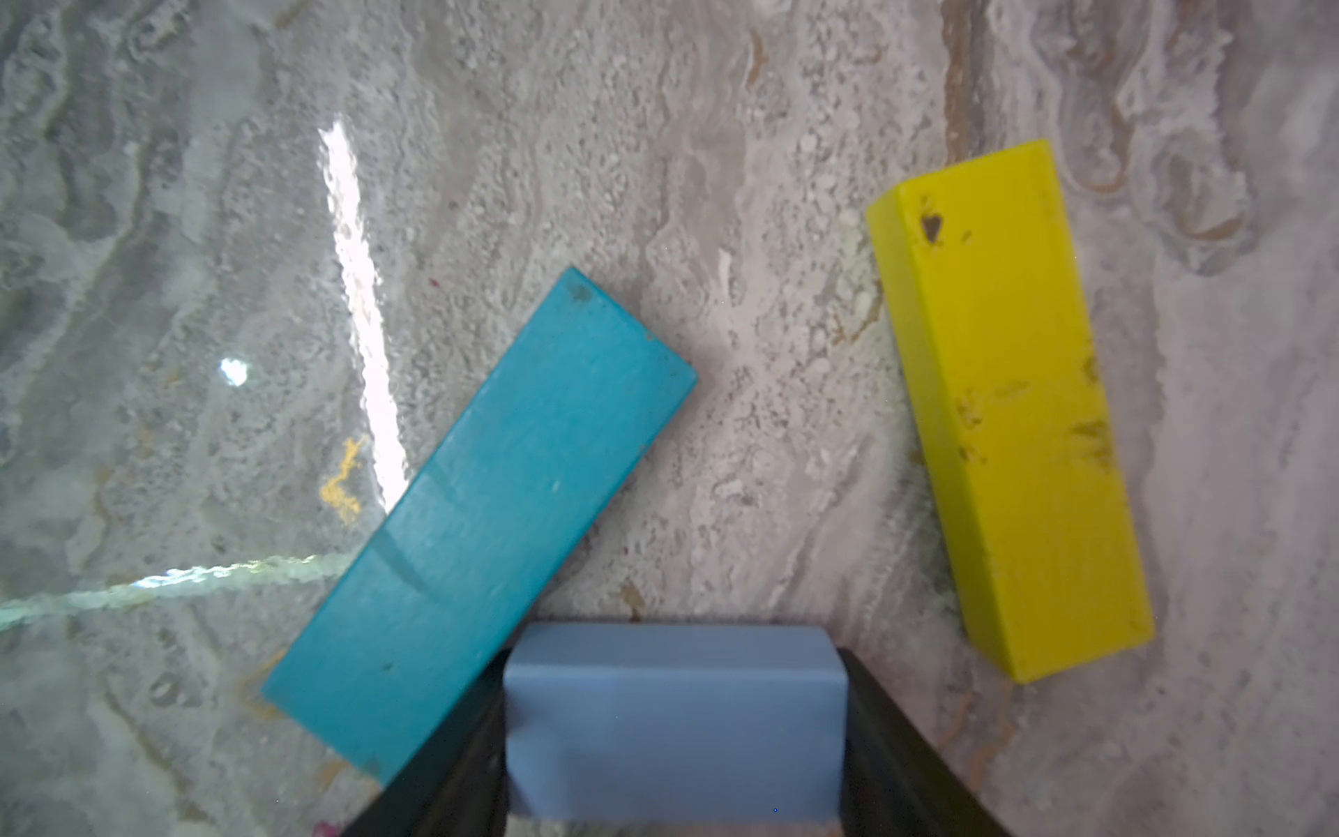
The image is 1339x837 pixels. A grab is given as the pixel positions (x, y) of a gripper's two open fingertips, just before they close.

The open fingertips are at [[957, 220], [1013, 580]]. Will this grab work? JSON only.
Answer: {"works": false, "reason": "too_narrow"}

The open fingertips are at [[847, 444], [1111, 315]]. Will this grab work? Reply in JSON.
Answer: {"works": true}

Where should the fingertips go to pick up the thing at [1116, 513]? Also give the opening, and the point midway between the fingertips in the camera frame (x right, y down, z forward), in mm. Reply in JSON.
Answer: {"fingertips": [[867, 455], [1109, 376]], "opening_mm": 52, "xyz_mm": [65, 1, 95]}

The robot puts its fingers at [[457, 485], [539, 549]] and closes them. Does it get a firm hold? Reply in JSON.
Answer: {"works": false, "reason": "too_narrow"}

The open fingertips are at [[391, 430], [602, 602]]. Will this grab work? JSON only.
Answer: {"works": true}

